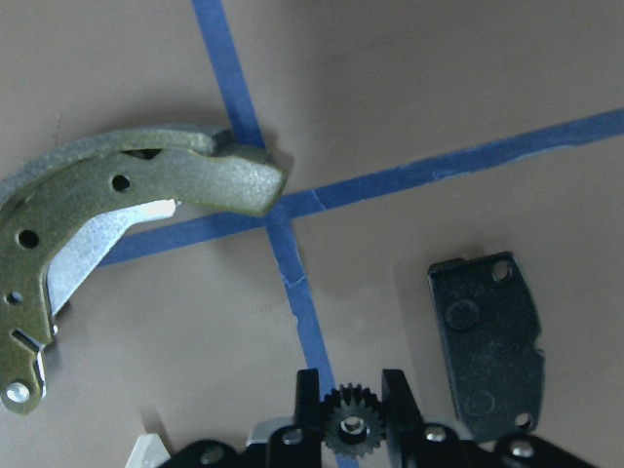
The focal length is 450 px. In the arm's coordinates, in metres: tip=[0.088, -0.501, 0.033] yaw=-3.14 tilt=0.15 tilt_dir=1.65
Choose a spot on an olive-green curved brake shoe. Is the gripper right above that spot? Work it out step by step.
Olive-green curved brake shoe: pixel (72, 202)
Going straight down, the gripper lands at: (349, 397)
Error right in the image ~ -0.097 m
Error up in the image ~ 0.069 m
Image right, in the arm's axes = (cos(yaw), sin(yaw)) = (cos(-3.14), sin(-3.14)) = (-1.000, -0.002)
Image up, in the arm's axes = (-sin(yaw), cos(yaw)) = (0.002, -1.000)
Move = error right * image right + error up * image up = -0.097 * (-1.000, -0.002) + 0.069 * (0.002, -1.000) = (0.097, -0.069) m
Target = tip + move = (0.088, -0.501) + (0.097, -0.069) = (0.185, -0.570) m
Distance to move = sqrt(0.097**2 + (-0.069)**2) = 0.119 m
Lined up (within 0.02 m)? 0.119 >= 0.02, so no
